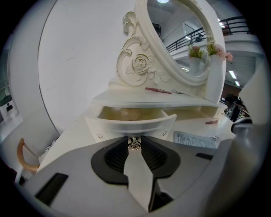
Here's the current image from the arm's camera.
[request] is the little metal knob at (135, 143) closer than 60 millimetres to the camera
Reply YES or NO.
[reply] NO.
[request] Estimate how far the little metal knob at (135, 143) lies from the spot at (166, 54) in the physical scene. Use mm. Spell it out.
[reply] Two hundred eighty-seven millimetres.
[request] Quick one: how much further out is the spot at (135, 60) than the spot at (175, 103) in mm? Spell it out.
[reply] Forty-seven millimetres.
